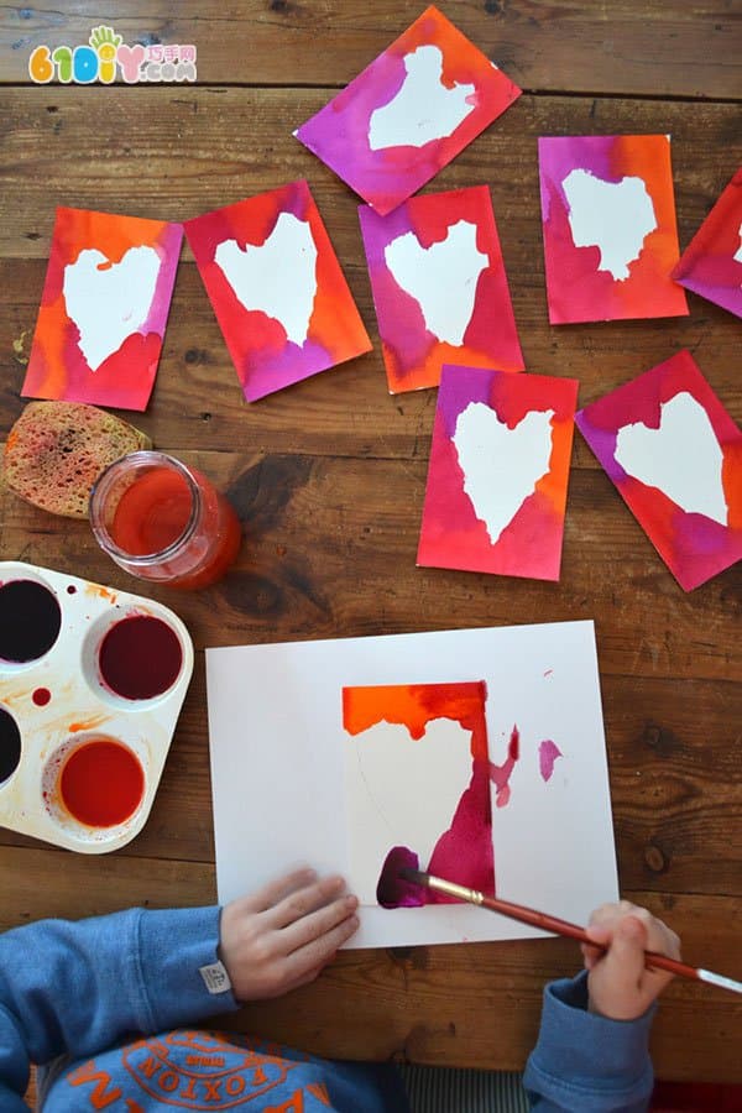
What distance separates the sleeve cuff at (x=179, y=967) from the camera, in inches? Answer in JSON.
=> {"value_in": 30.7}
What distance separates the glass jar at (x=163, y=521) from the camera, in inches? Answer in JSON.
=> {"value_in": 31.5}
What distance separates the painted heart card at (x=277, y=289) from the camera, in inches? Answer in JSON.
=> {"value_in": 33.3}
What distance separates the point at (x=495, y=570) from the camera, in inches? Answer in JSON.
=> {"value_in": 32.0}
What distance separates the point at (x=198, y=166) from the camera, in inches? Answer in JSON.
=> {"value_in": 33.6}
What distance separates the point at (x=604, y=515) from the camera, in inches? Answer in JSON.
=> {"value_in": 32.0}
